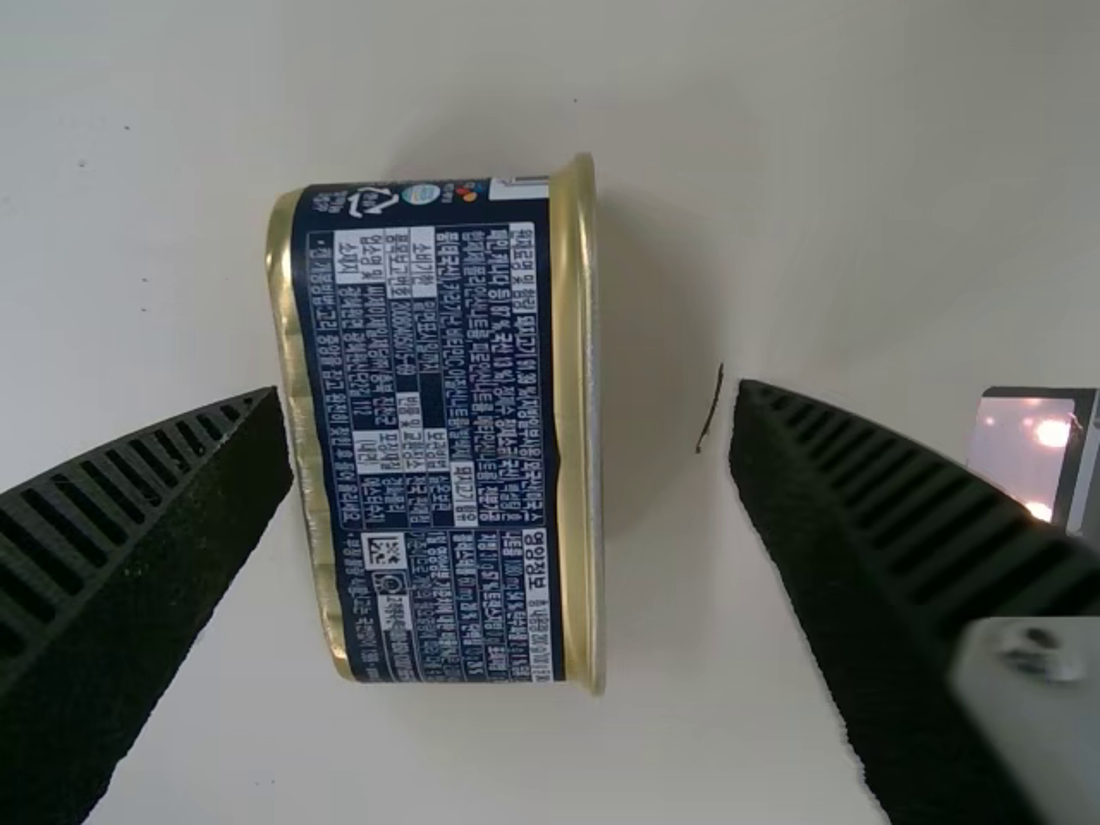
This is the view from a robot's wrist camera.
The true length of the navy-and-gold rectangular can at (430, 499), not its pixel size, is 9 centimeters.
The navy-and-gold rectangular can at (430, 499) has a depth from the camera of 11 centimeters.
Side to side, the width of the navy-and-gold rectangular can at (430, 499) is about 5 centimeters.
